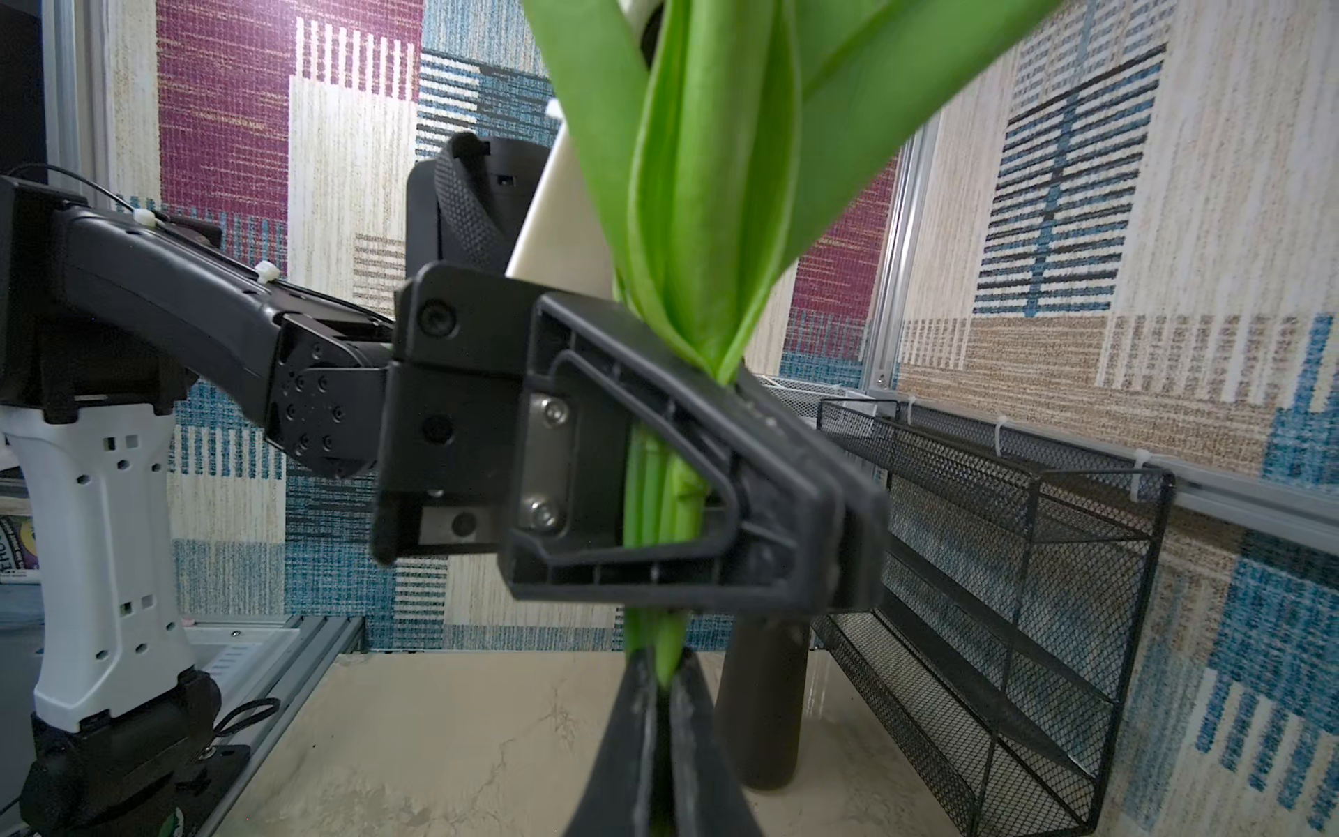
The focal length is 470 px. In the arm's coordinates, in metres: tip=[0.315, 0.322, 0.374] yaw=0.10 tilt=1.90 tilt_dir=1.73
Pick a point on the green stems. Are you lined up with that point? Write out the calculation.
Green stems: at (663, 499)
Spot straight below the gripper: below the image
Gap right in the image ≈ -0.005 m
Gap up in the image ≈ -0.007 m (as if seen from straight overhead; perspective puts the point's pixel above the landing spot)
Image right, in the arm's axes = (cos(yaw), sin(yaw)) = (cos(0.10), sin(0.10)) = (0.995, 0.100)
Image up, in the arm's axes = (-sin(yaw), cos(yaw)) = (-0.100, 0.995)
Move = gap right × image right + gap up × image up = -0.005 × (0.995, 0.100) + (-0.007) × (-0.100, 0.995) = (-0.004, -0.007) m
Target = tip + move = (0.315, 0.322) + (-0.004, -0.007) = (0.311, 0.315) m
Length of the move = √((-0.004)² + (-0.007)²) = 0.008 m
Lined up (within 0.02 m)? 0.008 < 0.02, so yes
